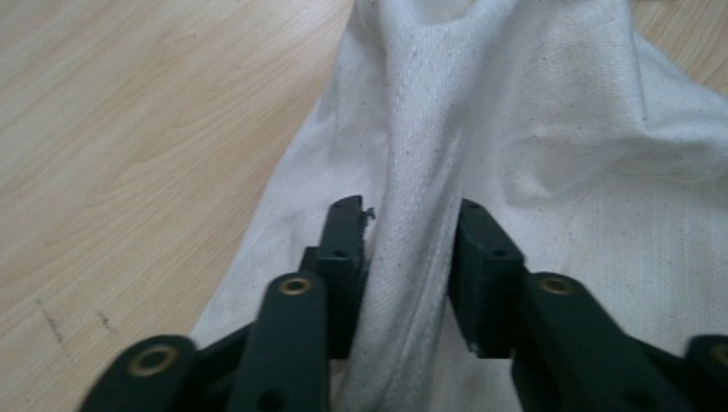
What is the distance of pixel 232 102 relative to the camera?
0.22 metres

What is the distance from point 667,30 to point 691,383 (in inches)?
8.67

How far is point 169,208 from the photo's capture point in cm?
20.0

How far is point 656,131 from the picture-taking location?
127 millimetres

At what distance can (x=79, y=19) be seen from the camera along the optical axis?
0.900ft

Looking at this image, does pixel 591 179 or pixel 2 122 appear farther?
pixel 2 122

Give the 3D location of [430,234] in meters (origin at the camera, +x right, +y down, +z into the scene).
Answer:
(0.015, 0.006, 0.086)

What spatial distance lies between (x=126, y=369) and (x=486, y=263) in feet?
0.21

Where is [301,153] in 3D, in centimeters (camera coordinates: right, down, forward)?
(-3.2, -2.7, 18.9)

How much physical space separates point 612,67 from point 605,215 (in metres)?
0.06

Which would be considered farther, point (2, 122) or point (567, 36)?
point (2, 122)

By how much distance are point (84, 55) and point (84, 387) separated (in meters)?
0.22

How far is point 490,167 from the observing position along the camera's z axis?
0.15m

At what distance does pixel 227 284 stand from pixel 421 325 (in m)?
0.12

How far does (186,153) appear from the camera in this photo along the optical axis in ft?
0.70

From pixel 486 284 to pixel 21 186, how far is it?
0.27 meters

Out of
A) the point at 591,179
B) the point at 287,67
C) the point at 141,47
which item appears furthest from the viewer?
the point at 141,47

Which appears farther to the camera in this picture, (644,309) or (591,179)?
(591,179)

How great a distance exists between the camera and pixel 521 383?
0.07 meters

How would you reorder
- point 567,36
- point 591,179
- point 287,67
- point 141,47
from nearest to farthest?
point 567,36, point 591,179, point 287,67, point 141,47

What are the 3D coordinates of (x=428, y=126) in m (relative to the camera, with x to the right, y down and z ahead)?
(0.015, -0.018, 0.085)

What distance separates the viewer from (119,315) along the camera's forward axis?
180 mm

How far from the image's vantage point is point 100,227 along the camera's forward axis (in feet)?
0.66
